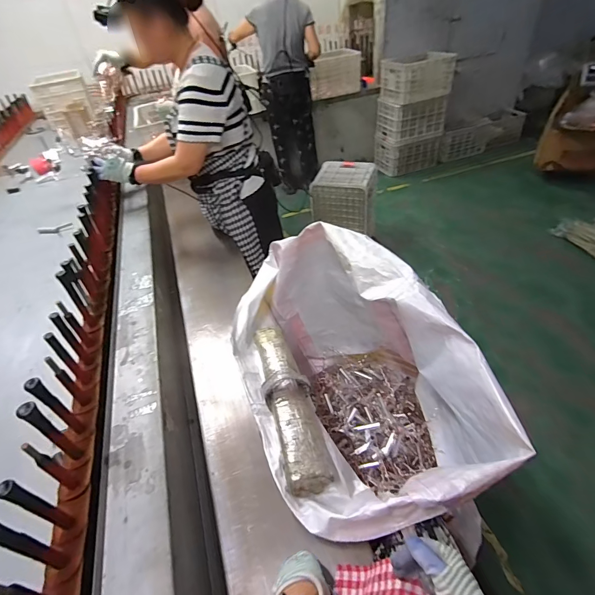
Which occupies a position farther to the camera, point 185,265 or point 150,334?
point 185,265

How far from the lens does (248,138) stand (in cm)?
127.9

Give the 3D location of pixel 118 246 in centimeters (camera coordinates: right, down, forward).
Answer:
(-54.0, -15.5, 107.3)

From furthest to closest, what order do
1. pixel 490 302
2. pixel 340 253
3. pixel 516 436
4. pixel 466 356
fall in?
1. pixel 490 302
2. pixel 340 253
3. pixel 466 356
4. pixel 516 436

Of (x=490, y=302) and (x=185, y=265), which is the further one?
(x=490, y=302)

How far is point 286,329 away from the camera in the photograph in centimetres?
112.5

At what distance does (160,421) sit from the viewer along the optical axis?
63.0 cm

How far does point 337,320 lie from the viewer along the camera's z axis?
1.244 metres

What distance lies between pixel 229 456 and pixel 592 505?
119.6 cm

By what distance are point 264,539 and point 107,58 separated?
1912 mm

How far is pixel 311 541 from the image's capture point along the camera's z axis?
62.0cm

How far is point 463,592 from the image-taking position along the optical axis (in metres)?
0.440

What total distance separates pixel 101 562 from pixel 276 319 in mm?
726

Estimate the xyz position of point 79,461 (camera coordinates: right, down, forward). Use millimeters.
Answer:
(-339, 256, 555)

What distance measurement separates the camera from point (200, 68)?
108.5 cm

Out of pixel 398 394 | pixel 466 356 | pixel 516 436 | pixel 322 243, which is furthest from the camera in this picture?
pixel 398 394

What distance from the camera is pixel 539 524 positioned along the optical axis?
3.684ft

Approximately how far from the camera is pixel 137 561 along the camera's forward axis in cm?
47.4

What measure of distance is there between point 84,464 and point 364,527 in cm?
46.6

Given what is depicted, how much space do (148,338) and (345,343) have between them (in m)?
0.719

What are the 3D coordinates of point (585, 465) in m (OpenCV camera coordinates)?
(1.005, 0.586, 1.241)

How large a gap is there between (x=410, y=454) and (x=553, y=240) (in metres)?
1.849

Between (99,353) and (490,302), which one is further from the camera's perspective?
(490,302)
